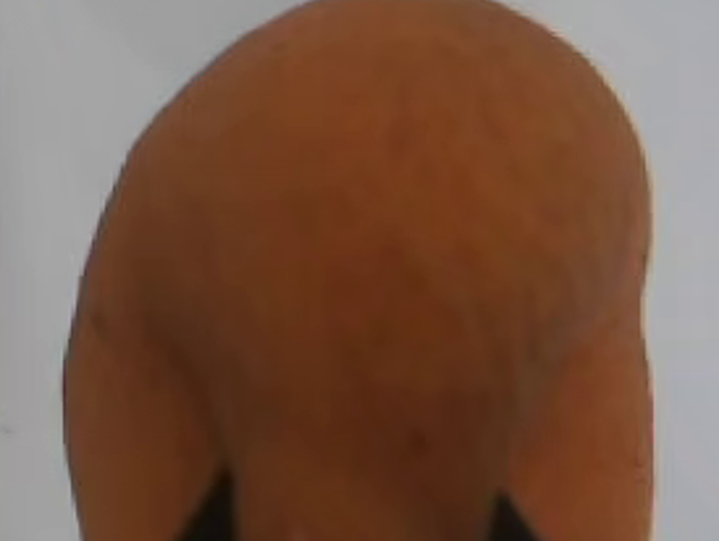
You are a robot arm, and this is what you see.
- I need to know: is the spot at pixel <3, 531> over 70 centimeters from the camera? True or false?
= false
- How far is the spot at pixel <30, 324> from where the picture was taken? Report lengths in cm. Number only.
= 29.6
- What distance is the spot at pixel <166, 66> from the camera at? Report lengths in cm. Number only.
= 28.1
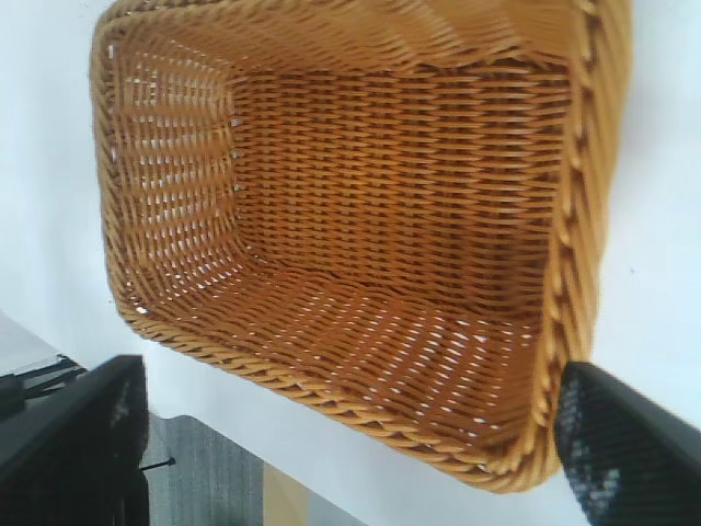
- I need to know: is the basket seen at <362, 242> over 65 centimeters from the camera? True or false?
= false
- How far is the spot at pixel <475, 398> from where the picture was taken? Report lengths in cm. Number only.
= 23.6
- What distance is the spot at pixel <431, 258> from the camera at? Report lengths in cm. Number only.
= 29.7
